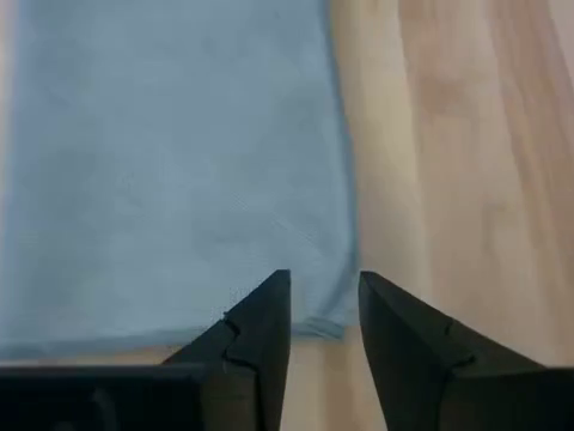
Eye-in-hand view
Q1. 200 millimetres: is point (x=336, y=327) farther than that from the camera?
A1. no

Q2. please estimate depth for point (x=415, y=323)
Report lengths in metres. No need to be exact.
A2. around 0.07 metres

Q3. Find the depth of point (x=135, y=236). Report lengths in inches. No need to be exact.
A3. around 6 inches

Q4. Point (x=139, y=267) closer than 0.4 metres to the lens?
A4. yes

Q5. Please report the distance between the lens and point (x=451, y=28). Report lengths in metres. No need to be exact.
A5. around 0.19 metres

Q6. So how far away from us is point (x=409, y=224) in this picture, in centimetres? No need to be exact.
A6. around 16 centimetres

